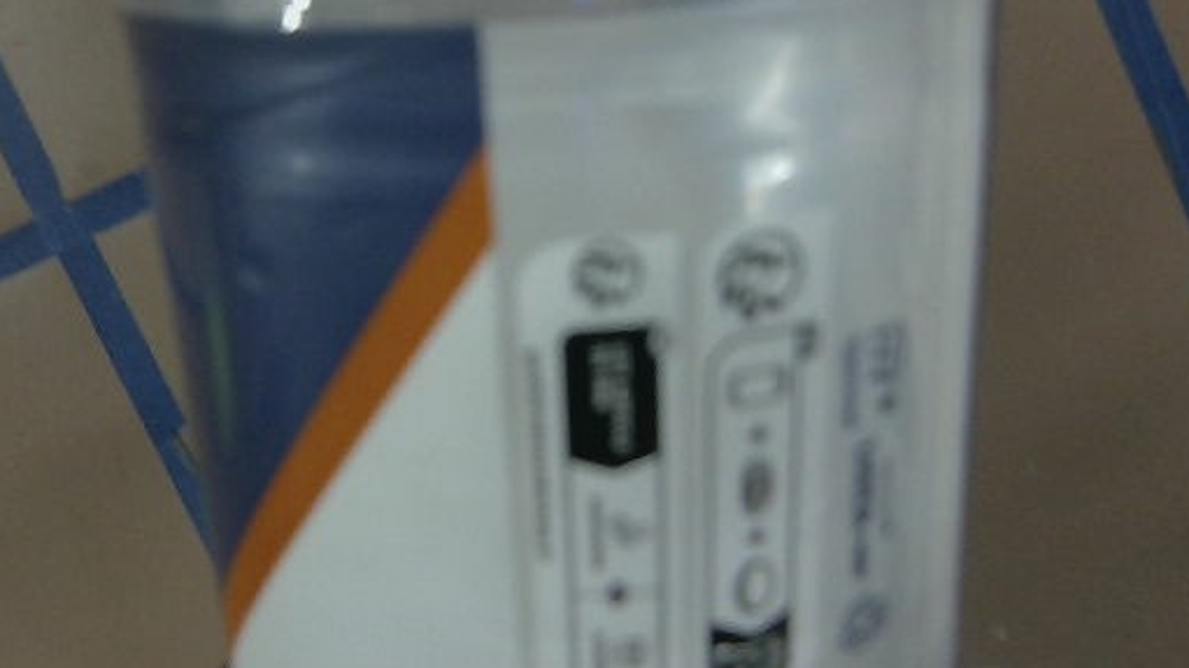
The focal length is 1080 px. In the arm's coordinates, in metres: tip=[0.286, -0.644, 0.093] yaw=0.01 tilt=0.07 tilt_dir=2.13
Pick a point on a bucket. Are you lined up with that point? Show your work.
Bucket: at (596, 422)
Where the gripper would land: (553, 442)
Error right in the image ≈ 0.002 m
Error up in the image ≈ 0.043 m
Image right, in the arm's axes = (cos(yaw), sin(yaw)) = (cos(0.01), sin(0.01)) = (1.000, 0.010)
Image up, in the arm's axes = (-sin(yaw), cos(yaw)) = (-0.010, 1.000)
Move = error right × image right + error up × image up = 0.002 × (1.000, 0.010) + 0.043 × (-0.010, 1.000) = (0.002, 0.043) m
Goal = tip + move = (0.286, -0.644) + (0.002, 0.043) = (0.288, -0.601) m
Length of the move = √(0.002² + 0.043²) = 0.043 m
Lined up (within 0.02 m)? 0.043 ≥ 0.02, so no
